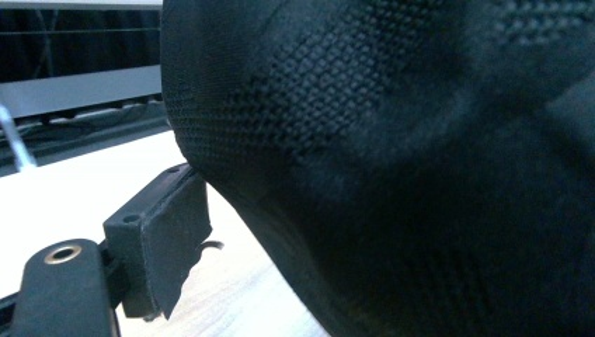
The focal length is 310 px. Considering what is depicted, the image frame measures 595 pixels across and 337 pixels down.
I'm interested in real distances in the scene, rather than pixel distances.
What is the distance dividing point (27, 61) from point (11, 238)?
62.04 inches

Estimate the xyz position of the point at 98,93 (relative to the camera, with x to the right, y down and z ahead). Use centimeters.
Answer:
(-98.9, -37.6, 150.4)

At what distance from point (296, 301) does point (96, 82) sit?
5.401ft

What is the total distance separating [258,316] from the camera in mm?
253

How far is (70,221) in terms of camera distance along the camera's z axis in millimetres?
329

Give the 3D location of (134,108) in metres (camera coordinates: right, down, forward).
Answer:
(-1.074, -0.394, 1.988)

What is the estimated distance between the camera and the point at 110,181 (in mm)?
394

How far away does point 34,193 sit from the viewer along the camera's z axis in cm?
36.4

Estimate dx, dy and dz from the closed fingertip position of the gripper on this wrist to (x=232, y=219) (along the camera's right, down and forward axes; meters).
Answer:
(-0.085, 0.051, 0.237)

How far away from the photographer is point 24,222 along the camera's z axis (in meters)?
0.323

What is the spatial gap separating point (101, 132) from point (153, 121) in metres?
0.300

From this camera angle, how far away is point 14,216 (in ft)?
1.076

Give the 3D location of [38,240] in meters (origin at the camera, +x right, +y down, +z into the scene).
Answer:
(-0.260, 0.072, 0.304)

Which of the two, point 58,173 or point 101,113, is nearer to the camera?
point 58,173

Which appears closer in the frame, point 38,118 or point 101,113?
point 38,118

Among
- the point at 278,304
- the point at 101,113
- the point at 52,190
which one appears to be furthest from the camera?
the point at 101,113

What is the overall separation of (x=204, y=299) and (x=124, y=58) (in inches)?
72.93

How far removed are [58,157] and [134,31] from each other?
0.782m

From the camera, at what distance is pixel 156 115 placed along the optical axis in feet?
6.585

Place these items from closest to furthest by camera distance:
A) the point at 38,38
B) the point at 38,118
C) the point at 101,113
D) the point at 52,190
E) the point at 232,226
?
1. the point at 232,226
2. the point at 52,190
3. the point at 38,38
4. the point at 38,118
5. the point at 101,113

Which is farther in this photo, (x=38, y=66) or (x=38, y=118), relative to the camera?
(x=38, y=118)

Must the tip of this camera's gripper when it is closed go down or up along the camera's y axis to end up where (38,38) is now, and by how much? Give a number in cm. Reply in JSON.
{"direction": "up", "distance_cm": 60.9}

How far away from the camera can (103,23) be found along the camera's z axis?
5.057 feet

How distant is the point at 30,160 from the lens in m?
1.382

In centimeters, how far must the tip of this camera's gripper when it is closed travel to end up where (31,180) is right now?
44.1
